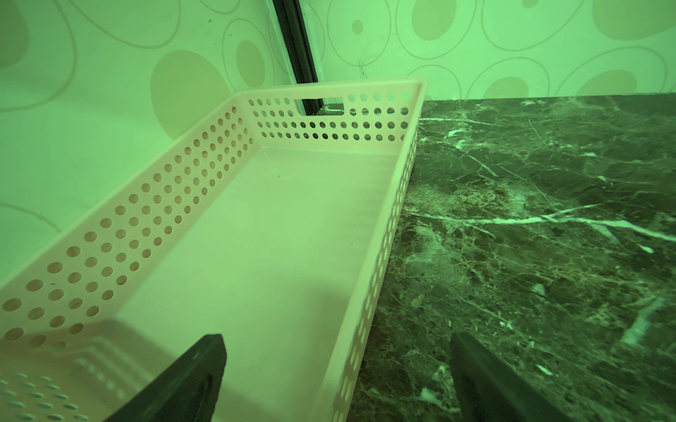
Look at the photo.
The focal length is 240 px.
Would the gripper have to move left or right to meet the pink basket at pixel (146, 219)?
left

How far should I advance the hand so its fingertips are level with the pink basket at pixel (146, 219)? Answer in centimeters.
13.9 cm

